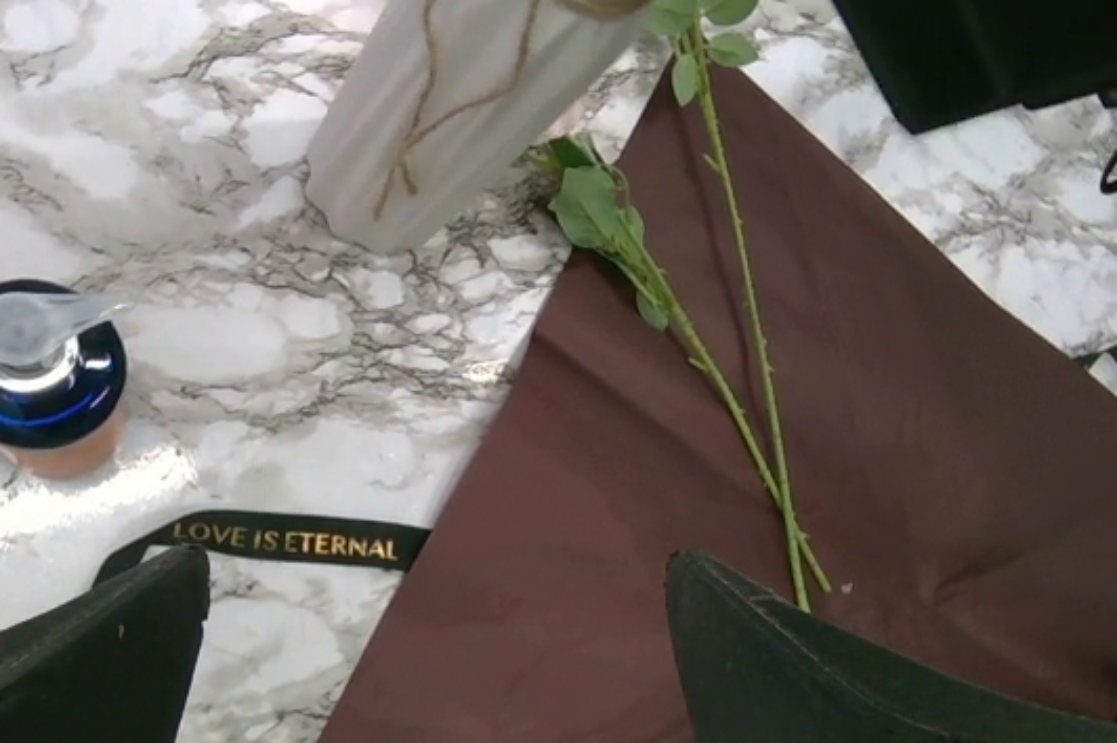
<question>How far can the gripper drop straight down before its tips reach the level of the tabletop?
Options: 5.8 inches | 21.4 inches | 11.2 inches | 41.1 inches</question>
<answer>11.2 inches</answer>
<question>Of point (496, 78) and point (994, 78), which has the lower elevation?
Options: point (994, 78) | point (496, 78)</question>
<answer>point (496, 78)</answer>
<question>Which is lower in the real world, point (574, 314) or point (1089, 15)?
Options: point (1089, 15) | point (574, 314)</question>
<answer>point (574, 314)</answer>
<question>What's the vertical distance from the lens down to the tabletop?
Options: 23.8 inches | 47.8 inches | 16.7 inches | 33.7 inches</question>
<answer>16.7 inches</answer>
